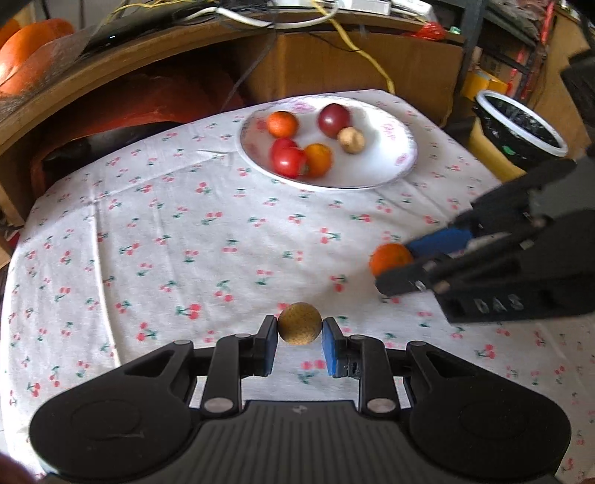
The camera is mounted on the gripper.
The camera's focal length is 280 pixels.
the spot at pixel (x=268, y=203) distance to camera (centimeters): 25
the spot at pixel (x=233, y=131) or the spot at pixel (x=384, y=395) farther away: spot at pixel (x=233, y=131)
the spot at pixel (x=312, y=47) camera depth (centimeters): 30
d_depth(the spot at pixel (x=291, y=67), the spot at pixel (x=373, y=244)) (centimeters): 9
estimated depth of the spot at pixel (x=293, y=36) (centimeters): 28
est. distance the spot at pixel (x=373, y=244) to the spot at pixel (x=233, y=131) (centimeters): 21
